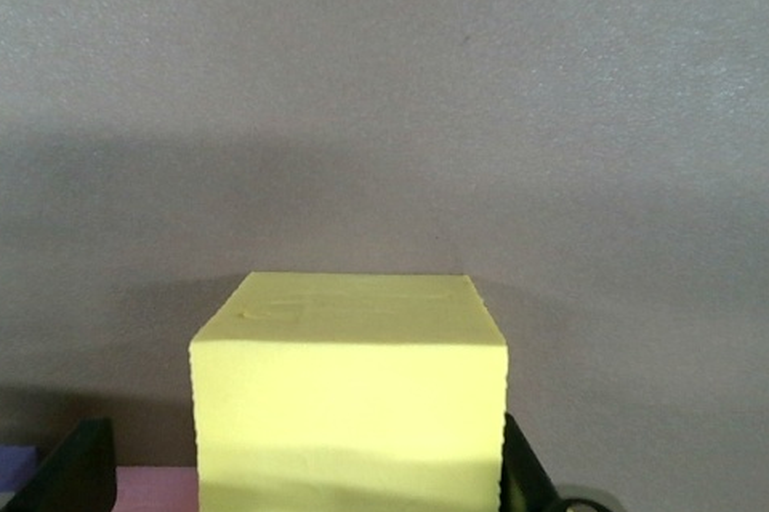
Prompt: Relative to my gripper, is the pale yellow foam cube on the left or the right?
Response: right

